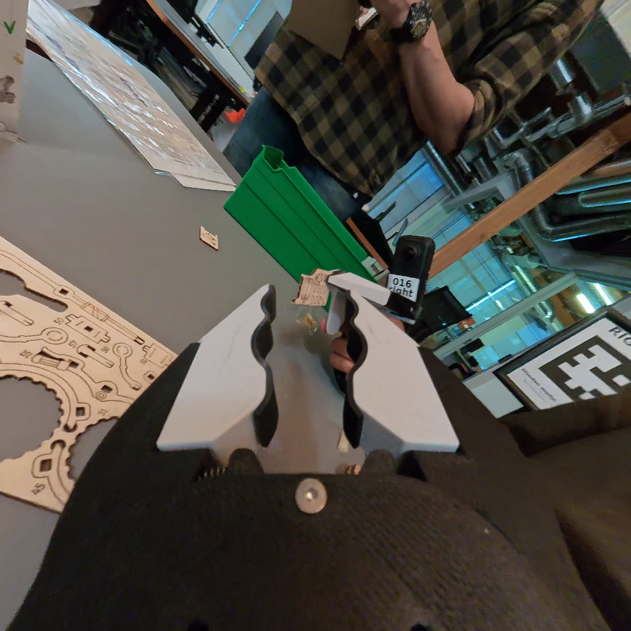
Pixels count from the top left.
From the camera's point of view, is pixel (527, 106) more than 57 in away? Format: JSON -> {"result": true}
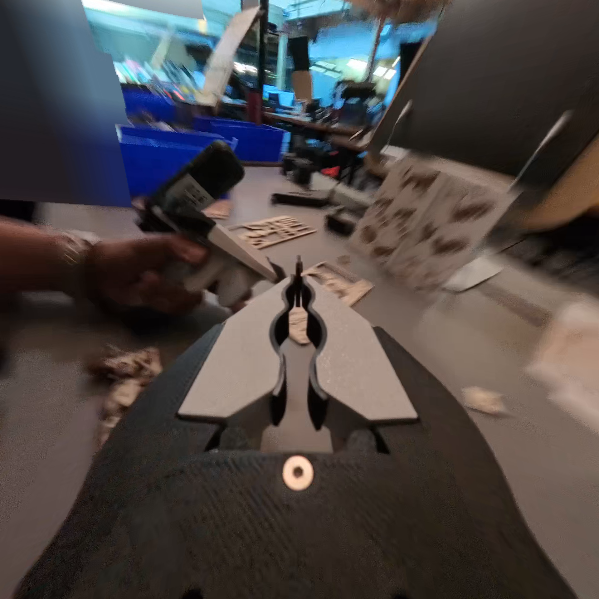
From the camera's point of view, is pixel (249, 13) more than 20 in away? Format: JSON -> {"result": true}
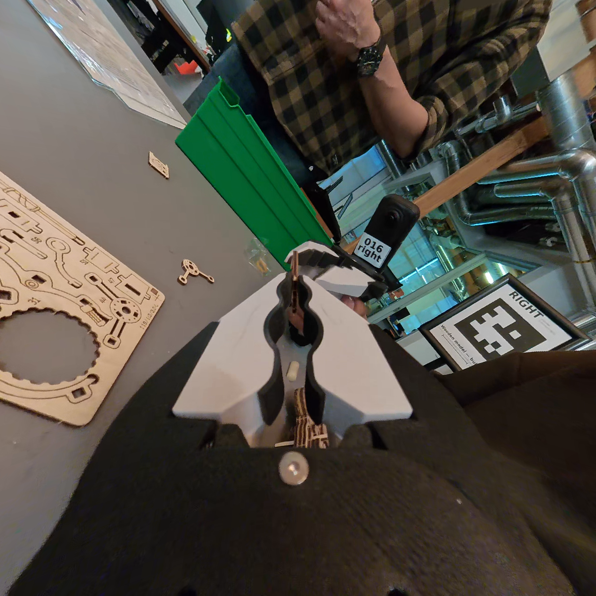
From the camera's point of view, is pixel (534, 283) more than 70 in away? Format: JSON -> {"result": true}
